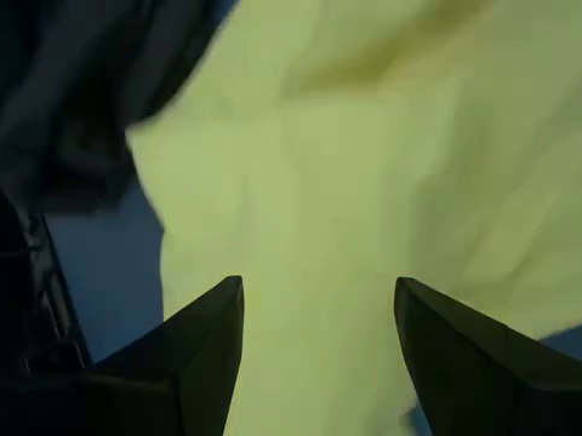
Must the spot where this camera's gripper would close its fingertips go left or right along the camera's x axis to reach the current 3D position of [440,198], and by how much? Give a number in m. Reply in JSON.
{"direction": "right", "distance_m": 0.056}

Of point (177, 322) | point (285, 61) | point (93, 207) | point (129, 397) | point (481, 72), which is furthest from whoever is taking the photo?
point (93, 207)

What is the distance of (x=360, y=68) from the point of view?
196 millimetres

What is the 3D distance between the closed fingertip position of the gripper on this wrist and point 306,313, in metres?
0.107

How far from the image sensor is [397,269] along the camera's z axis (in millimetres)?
187

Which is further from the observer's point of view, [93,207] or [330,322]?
[93,207]

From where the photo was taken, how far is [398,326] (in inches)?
3.93

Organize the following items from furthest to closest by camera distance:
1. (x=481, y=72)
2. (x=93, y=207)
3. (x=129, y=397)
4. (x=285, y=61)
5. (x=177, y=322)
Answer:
1. (x=93, y=207)
2. (x=285, y=61)
3. (x=481, y=72)
4. (x=177, y=322)
5. (x=129, y=397)

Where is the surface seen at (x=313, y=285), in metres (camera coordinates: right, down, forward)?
(0.012, 0.036, 0.209)

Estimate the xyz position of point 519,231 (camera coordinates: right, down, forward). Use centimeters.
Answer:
(9.1, 0.6, 15.8)

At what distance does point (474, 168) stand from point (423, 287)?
9.0 cm

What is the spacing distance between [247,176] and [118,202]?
162 millimetres

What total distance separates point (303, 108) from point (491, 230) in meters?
0.108

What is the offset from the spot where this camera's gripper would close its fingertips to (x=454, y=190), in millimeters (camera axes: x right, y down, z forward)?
(61, -31, 59)

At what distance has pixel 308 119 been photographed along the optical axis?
0.205 meters

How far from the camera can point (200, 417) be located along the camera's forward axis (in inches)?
2.52

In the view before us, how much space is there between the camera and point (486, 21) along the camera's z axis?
159 mm

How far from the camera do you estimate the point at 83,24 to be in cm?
26.7

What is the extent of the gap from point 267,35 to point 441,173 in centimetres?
13.2

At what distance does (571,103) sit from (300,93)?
12.1 cm

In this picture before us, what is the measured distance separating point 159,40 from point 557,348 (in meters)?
0.288

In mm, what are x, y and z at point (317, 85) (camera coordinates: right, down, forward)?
(14, -70, 208)

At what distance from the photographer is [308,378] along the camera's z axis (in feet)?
0.701

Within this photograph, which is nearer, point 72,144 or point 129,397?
point 129,397

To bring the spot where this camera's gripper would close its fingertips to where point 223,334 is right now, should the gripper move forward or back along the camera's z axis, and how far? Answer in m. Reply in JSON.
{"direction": "back", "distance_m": 0.034}

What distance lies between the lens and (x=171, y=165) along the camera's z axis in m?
0.247

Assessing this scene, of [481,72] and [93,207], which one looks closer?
[481,72]
